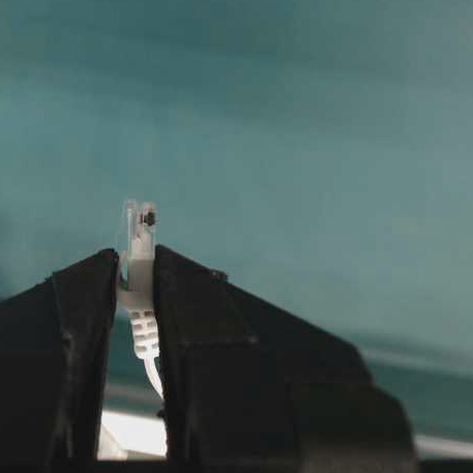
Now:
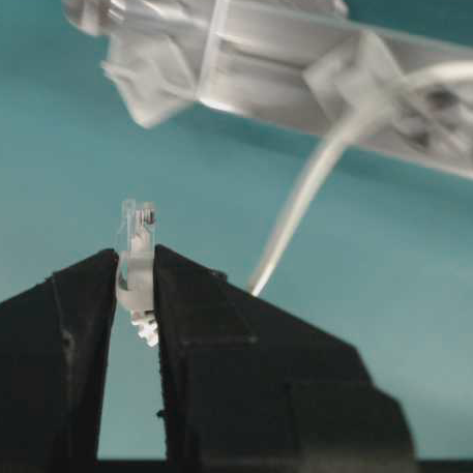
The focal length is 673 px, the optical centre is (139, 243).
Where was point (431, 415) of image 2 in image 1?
out of view
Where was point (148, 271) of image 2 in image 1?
moved
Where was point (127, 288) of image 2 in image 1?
moved
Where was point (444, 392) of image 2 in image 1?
out of view
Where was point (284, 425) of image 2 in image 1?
on the gripper
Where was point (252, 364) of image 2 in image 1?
on the gripper
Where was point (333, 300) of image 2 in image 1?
out of view
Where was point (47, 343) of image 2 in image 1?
on the gripper
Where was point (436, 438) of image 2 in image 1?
out of view
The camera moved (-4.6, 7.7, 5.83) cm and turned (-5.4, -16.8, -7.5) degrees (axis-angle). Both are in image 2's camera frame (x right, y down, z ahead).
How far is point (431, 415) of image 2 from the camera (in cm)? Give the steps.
In image 1: out of view, so can't triangulate
Depth by eye ≈ 21.3 cm
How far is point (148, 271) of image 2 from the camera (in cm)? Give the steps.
In image 1: it moved, so can't triangulate
Depth by eye ≈ 14.0 cm
